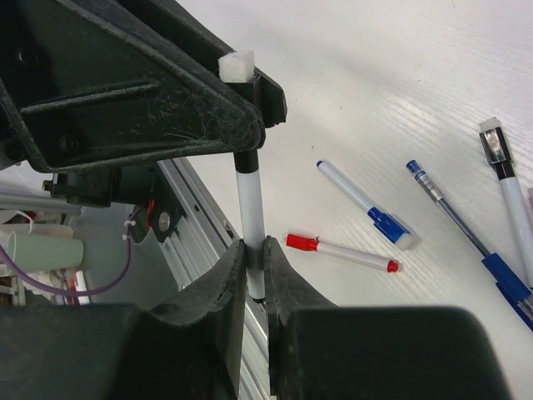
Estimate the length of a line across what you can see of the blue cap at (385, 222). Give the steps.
Actual size: about 3.2 cm
Endpoints: (370, 209), (401, 237)
Size in pixels = sqrt((401 - 370)^2 + (237 - 209)^2) = 42 px
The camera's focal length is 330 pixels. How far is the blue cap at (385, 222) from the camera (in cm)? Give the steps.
Depth = focal length * actual size / size in pixels = 330 * 3.2 / 42 = 25.1 cm
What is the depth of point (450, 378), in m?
0.030
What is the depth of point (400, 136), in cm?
25.9
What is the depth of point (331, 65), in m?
0.314
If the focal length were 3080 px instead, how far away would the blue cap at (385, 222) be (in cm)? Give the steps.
Depth = focal length * actual size / size in pixels = 3080 * 3.2 / 42 = 234.7 cm
